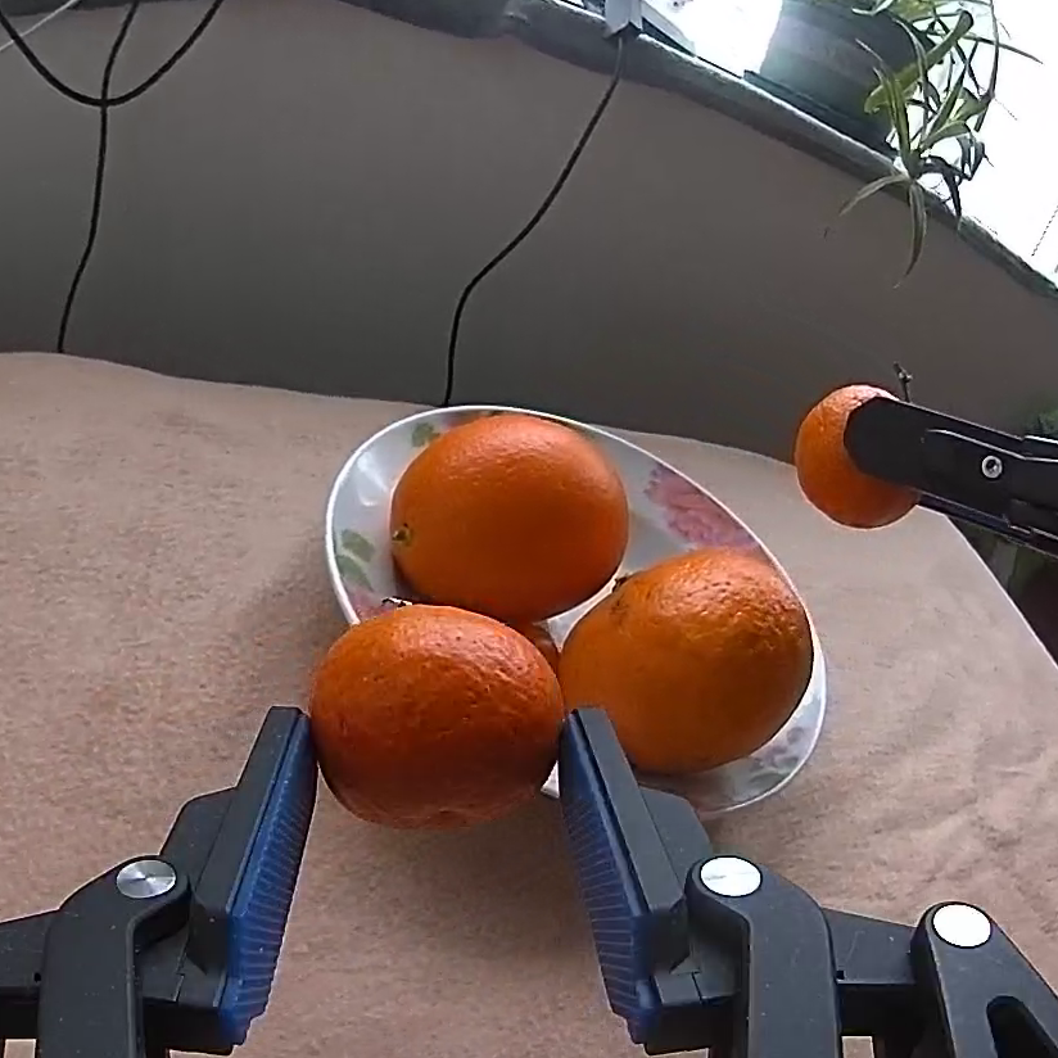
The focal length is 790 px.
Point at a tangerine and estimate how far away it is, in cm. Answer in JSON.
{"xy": [435, 711], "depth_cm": 10.8}
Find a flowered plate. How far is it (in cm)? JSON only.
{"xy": [362, 507], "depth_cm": 24.9}
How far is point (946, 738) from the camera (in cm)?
29.2
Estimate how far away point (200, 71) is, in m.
0.35
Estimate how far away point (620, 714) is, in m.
0.19
